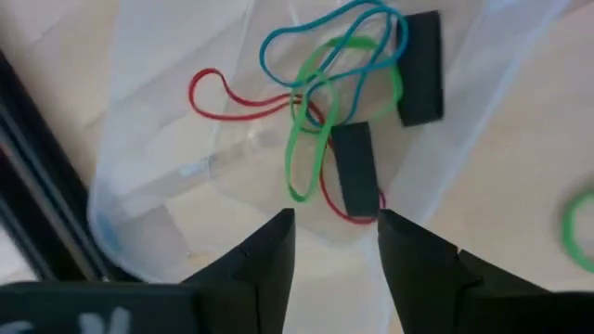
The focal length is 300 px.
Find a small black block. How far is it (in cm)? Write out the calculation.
Location: (351, 135)
Edge pixels: (338, 173), (375, 168)
Apparent size = sqrt((375 - 338)**2 + (173 - 168)**2) = 37 px
True size ~ 2.0 cm
Depth = focal length * true size / apparent size = 300 * 2.0 / 37 = 16.2 cm
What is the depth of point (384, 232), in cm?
9.7
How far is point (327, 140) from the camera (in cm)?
17.5
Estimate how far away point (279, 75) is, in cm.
17.8
